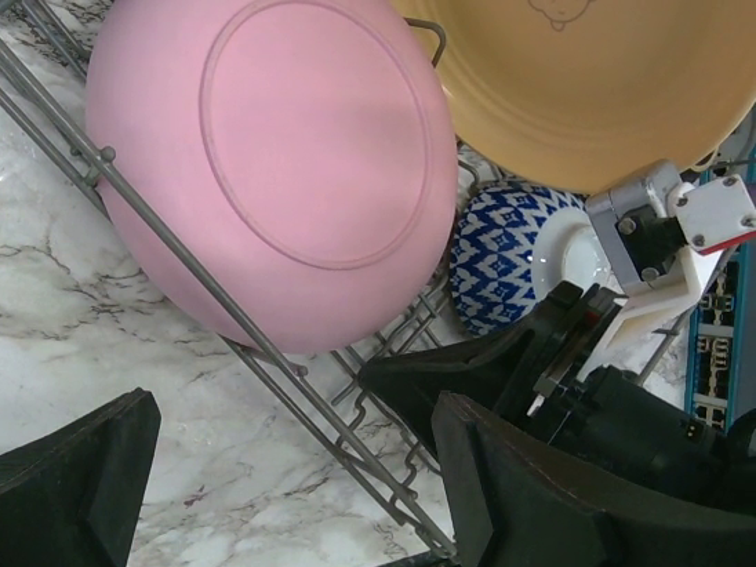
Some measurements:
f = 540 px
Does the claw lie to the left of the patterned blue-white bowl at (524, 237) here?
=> yes
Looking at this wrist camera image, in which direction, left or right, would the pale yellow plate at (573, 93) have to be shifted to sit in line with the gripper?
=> left
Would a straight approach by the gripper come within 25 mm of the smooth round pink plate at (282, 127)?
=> yes
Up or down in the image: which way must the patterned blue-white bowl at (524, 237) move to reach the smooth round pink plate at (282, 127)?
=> up
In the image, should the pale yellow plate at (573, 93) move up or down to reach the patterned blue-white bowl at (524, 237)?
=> down
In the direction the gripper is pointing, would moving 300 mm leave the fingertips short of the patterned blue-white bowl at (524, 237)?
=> no
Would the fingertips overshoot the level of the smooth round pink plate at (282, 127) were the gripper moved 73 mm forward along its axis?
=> no
